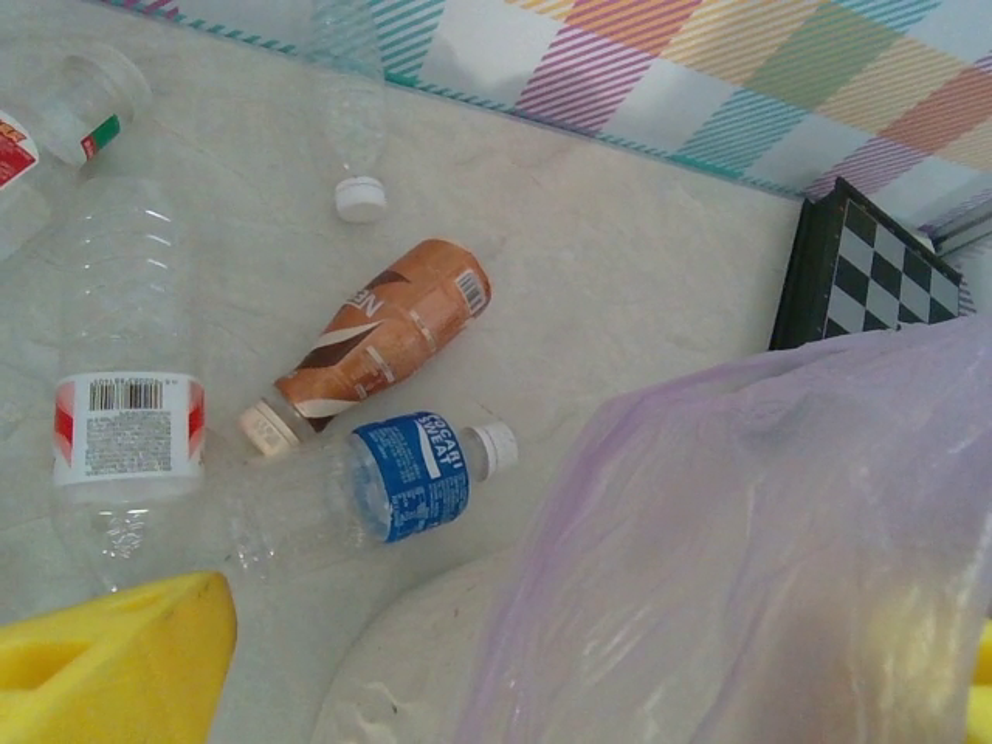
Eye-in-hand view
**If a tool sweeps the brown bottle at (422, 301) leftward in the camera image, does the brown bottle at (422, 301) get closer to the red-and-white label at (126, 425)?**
yes

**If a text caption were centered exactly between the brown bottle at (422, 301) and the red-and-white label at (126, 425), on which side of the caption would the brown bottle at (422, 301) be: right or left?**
right

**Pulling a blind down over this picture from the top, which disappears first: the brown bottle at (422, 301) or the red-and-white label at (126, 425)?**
the brown bottle

